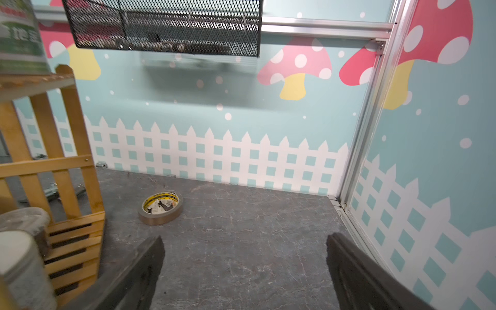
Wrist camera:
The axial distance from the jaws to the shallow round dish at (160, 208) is 250 mm.
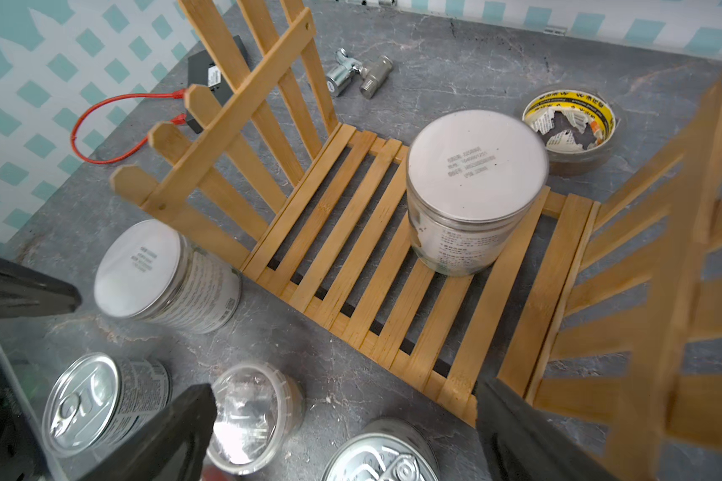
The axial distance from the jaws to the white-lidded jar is 122 mm.
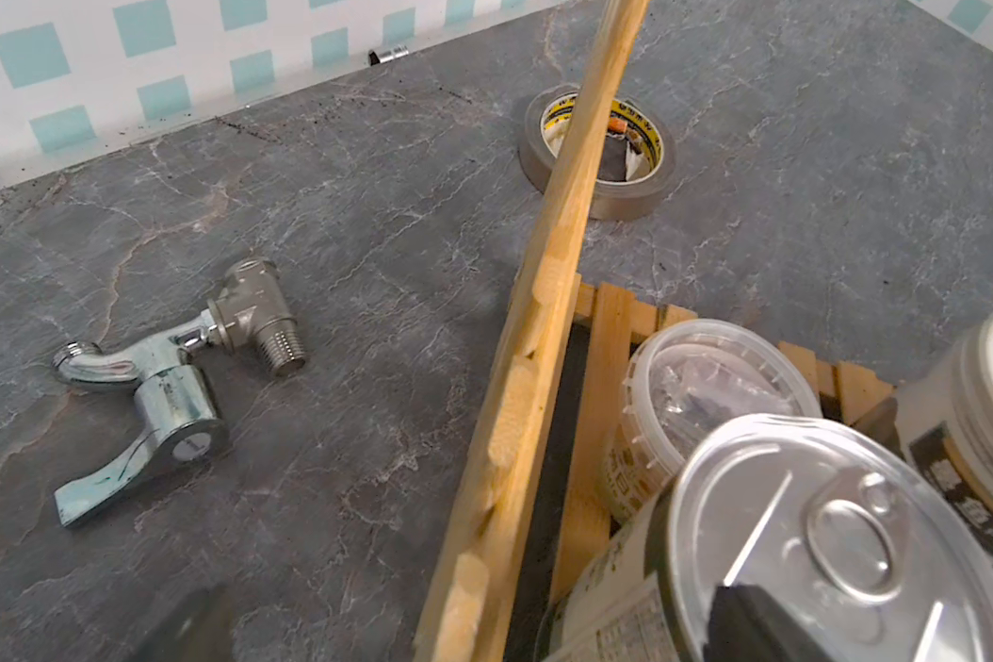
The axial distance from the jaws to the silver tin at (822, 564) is 32 mm.
